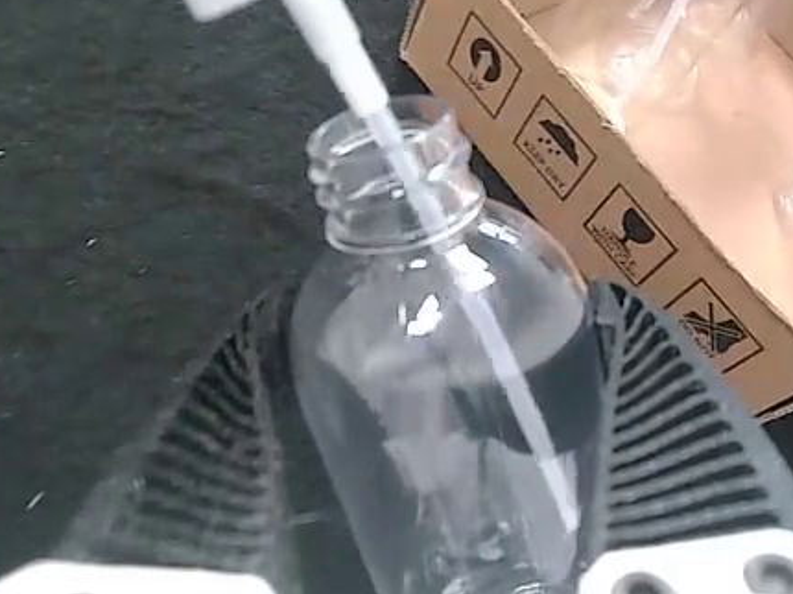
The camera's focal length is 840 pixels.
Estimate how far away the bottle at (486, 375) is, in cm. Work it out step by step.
Real span: about 4.3 cm
Opposite edges: (295, 375), (600, 375)
Apparent span = 600 - 295 = 305 px
Distance = focal length * real span / apparent span = 840 * 4.3 / 305 = 11.8 cm
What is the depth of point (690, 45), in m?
0.23
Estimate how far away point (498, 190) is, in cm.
24.9
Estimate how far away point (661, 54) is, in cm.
23.3
